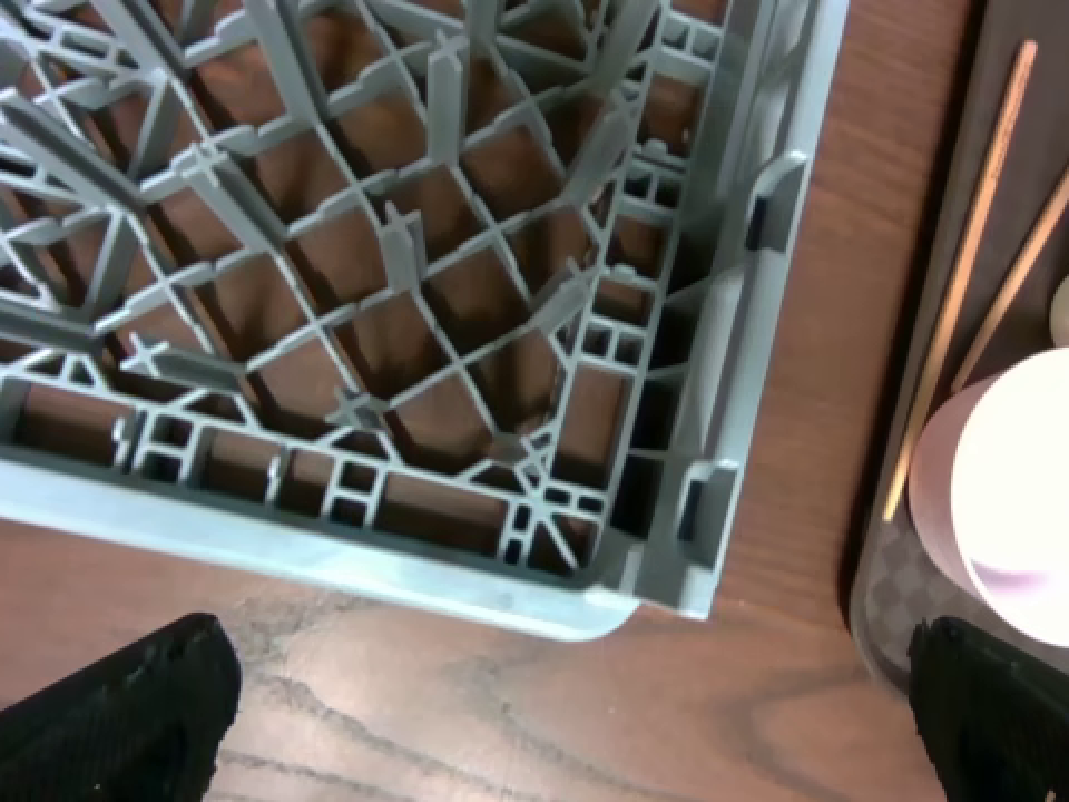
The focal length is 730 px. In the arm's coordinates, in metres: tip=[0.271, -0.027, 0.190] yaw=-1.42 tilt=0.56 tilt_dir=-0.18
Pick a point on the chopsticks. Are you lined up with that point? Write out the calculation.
Chopsticks: at (960, 290)
Spot straight below the gripper: (466, 522)
Gap right in the image ≈ 0.222 m
Gap up in the image ≈ 0.104 m
Image right, in the arm's axes = (cos(yaw), sin(yaw)) = (cos(-1.42), sin(-1.42)) = (0.150, -0.989)
Image up, in the arm's axes = (-sin(yaw), cos(yaw)) = (0.989, 0.150)
Move = gap right × image right + gap up × image up = 0.222 × (0.150, -0.989) + 0.104 × (0.989, 0.150) = (0.136, -0.204) m
Goal = tip + move = (0.271, -0.027) + (0.136, -0.204) = (0.407, -0.231) m
Length of the move = √(0.136² + (-0.204)²) = 0.245 m
Lined up (within 0.02 m)? 0.245 ≥ 0.02, so no
